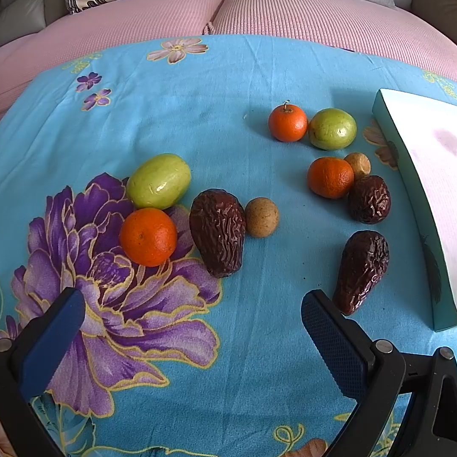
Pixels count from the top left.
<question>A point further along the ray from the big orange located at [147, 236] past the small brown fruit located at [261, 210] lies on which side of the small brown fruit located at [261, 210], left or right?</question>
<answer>right</answer>
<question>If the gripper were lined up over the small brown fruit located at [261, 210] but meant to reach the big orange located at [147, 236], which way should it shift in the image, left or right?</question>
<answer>left</answer>
